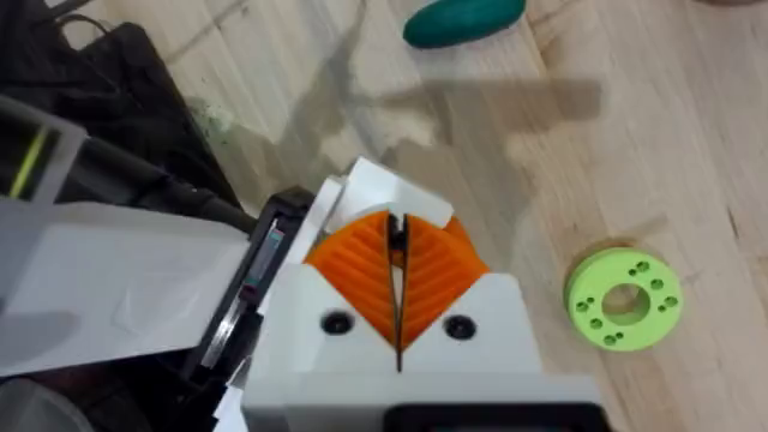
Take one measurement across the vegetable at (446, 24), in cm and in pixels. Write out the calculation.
Actual span ~ 7.9 cm
Endpoints: (405, 24), (513, 24)
Span in the image = 513 - 405 = 108 px
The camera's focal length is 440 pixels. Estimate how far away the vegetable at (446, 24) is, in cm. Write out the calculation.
Depth = focal length * actual span / span in the image = 440 * 7.9 / 108 = 32.2 cm
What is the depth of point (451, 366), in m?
0.103
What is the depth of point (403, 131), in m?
0.365
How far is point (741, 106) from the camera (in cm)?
32.6
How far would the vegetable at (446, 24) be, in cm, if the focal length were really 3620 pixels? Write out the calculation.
Depth = focal length * actual span / span in the image = 3620 * 7.9 / 108 = 264.8 cm
